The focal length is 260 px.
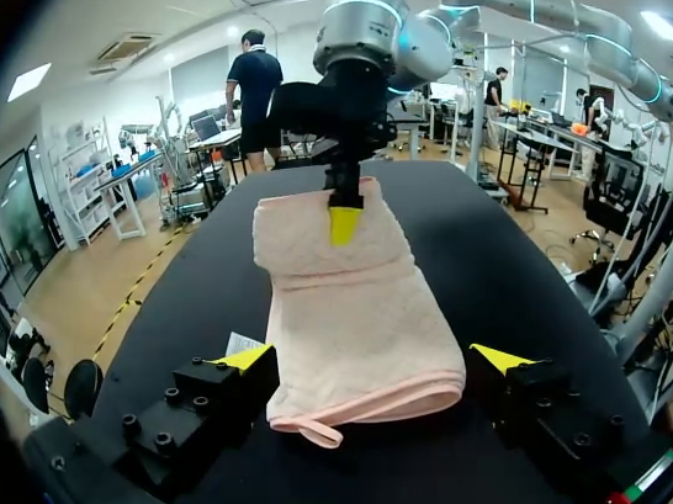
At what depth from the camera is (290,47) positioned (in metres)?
3.36

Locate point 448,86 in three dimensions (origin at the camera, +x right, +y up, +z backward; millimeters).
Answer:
(1619, 2541, -3133)

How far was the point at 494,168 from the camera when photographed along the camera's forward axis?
2608 millimetres

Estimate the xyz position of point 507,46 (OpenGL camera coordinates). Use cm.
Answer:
(267.0, 346.1, -258.2)

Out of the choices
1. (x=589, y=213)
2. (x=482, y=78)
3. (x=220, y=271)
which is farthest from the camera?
(x=482, y=78)

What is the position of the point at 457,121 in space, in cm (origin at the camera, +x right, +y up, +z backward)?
(123.3, 138.3, -227.3)

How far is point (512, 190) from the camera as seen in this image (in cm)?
203.1

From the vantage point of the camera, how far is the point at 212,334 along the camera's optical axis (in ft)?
0.95

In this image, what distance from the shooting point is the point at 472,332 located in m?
0.26

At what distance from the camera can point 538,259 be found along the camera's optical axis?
336 millimetres

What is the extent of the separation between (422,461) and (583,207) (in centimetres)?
190.8

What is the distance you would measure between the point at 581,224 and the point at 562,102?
3.06 metres

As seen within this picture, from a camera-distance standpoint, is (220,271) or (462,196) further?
(462,196)

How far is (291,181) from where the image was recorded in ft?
2.28

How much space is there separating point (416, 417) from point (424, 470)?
5.3 cm

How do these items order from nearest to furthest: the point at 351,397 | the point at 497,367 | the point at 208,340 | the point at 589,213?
1. the point at 497,367
2. the point at 351,397
3. the point at 208,340
4. the point at 589,213

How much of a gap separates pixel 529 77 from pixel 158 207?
5984 millimetres

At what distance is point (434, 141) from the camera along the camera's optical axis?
3.51m

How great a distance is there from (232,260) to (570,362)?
1.655ft

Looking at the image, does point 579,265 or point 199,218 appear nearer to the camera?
point 579,265

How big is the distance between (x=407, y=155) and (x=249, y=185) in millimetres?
2667

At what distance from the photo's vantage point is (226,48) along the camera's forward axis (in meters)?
3.12

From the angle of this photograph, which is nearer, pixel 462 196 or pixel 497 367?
pixel 497 367
